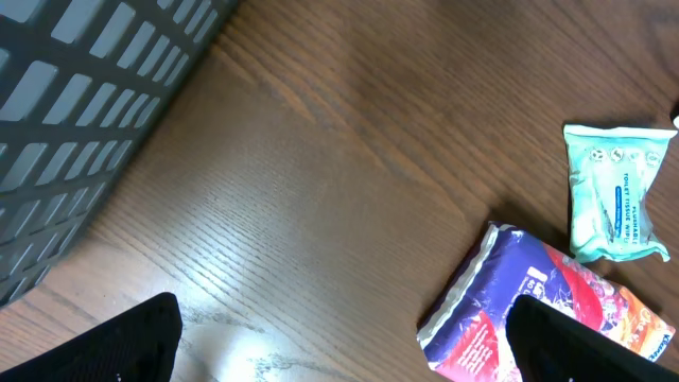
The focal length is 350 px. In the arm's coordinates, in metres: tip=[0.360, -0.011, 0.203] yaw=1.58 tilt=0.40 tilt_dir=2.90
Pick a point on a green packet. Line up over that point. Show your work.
Green packet: at (616, 155)
Going straight down, the gripper lands at: (315, 213)
Error right in the picture ~ 0.256 m
Error up in the picture ~ 0.054 m
Picture right, in the arm's axes = (cos(yaw), sin(yaw)) = (cos(1.58), sin(1.58)) = (-0.009, 1.000)
Picture up, in the arm's axes = (-sin(yaw), cos(yaw)) = (-1.000, -0.009)
Move = error right * picture right + error up * picture up = 0.256 * (-0.009, 1.000) + 0.054 * (-1.000, -0.009) = (-0.056, 0.256) m
Goal = tip + move = (0.360, -0.011) + (-0.056, 0.256) = (0.304, 0.245) m
Length of the move = sqrt((-0.056)**2 + 0.256**2) = 0.262 m
Lined up already (within 0.02 m)? 0.262 >= 0.02, so no
